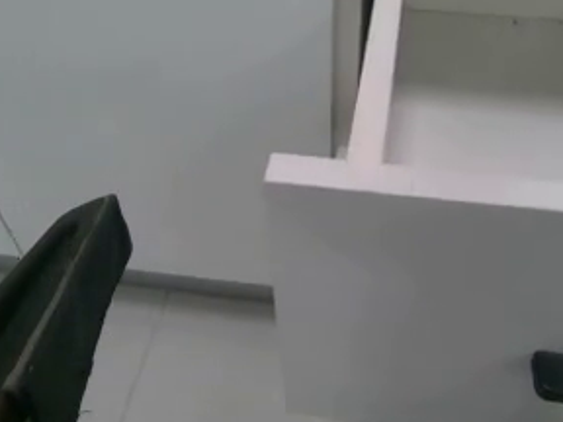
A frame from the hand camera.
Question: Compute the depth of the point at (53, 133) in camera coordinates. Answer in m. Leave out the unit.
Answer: 0.59

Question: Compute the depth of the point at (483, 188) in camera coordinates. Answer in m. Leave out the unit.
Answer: 0.24

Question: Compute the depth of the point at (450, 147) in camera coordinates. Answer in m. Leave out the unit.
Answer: 0.50

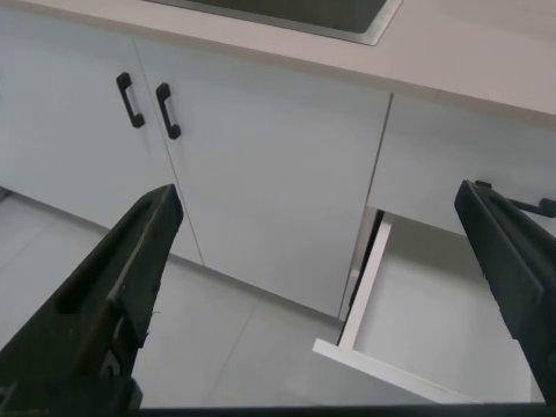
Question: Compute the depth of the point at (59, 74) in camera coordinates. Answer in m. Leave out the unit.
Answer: 0.66

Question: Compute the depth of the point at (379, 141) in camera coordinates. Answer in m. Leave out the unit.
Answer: 0.50

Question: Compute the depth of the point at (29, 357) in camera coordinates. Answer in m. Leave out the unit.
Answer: 0.07

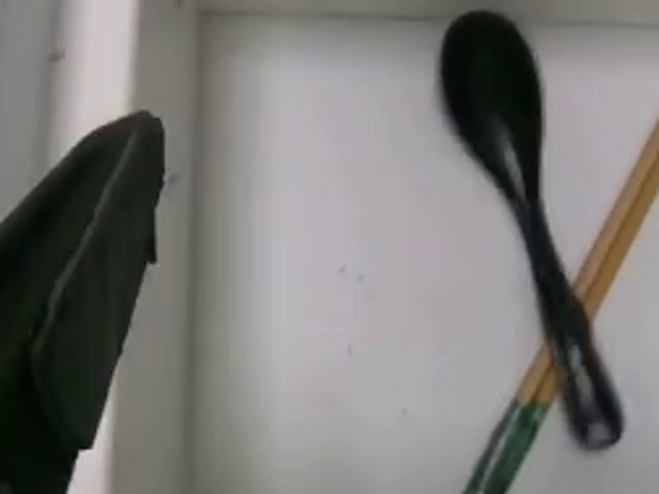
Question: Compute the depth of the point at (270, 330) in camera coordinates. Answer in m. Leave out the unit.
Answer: 0.32

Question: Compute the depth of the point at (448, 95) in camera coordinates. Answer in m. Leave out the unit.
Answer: 0.33

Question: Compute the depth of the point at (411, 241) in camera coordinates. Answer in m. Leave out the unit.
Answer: 0.32

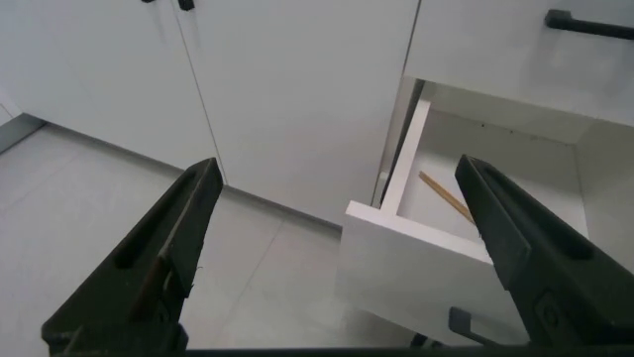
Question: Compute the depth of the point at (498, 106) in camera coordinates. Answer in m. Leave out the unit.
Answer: 0.59

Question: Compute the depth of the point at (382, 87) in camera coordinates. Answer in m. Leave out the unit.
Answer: 0.46

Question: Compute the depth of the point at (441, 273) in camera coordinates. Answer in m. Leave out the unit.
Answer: 0.31

